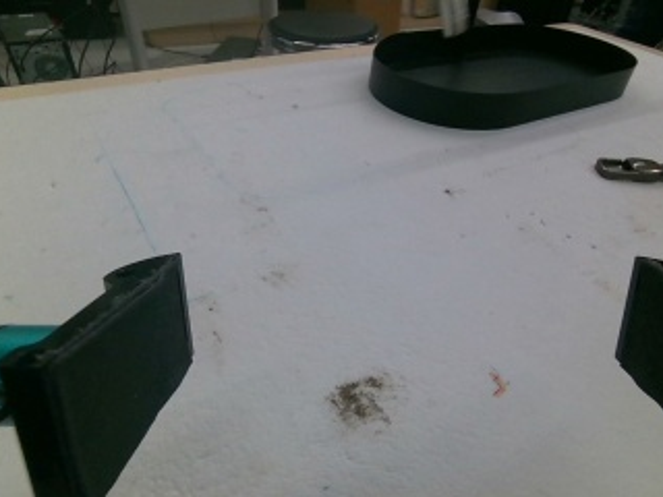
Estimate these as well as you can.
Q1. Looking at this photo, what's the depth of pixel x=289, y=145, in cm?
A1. 31.5 cm

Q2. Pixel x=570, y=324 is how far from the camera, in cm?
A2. 19.9 cm

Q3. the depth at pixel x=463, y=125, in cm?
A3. 34.7 cm

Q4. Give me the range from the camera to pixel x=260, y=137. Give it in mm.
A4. 322 mm

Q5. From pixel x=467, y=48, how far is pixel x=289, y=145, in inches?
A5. 11.4 in

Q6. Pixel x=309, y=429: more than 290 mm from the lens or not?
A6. no

